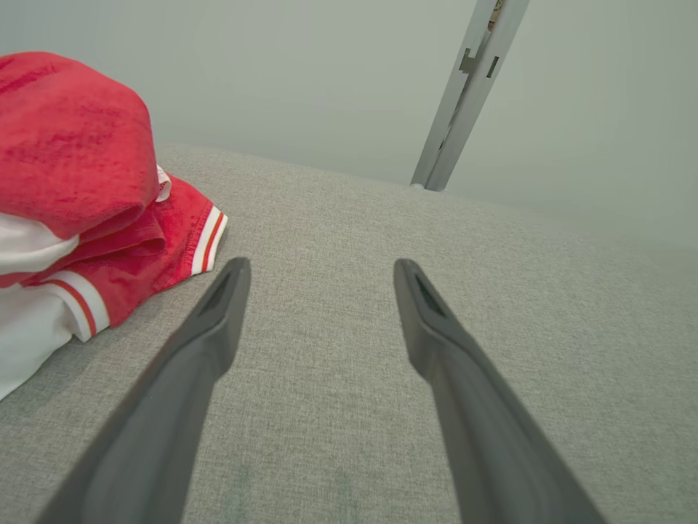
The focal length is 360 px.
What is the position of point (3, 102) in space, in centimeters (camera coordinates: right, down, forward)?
(-16.4, -7.6, 14.3)

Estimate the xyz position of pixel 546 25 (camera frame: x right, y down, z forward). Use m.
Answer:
(0.325, -0.388, 0.585)

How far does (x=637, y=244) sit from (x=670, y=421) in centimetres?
29.4

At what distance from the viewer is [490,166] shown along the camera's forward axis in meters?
0.742

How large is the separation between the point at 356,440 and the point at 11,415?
0.173m

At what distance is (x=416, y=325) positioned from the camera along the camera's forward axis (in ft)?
0.283

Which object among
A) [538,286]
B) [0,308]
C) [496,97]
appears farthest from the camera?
[496,97]

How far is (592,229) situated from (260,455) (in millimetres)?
481

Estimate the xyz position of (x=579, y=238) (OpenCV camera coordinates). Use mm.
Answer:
(268, -28, 432)

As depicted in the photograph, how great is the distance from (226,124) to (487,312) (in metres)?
0.599

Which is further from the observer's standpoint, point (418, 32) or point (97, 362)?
point (418, 32)

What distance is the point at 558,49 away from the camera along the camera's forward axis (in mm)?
609

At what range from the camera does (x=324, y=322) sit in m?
0.238

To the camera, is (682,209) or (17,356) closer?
(17,356)

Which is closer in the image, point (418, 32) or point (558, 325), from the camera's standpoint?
point (558, 325)

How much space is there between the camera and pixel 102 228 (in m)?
0.170

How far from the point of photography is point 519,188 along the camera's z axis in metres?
0.776

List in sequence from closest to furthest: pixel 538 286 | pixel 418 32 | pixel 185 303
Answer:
pixel 185 303 < pixel 538 286 < pixel 418 32

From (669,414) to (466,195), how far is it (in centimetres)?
58.6

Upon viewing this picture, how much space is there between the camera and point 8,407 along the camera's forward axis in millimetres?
154

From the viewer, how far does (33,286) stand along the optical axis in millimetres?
162

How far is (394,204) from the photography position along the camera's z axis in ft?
1.273

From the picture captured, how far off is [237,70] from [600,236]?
615 millimetres
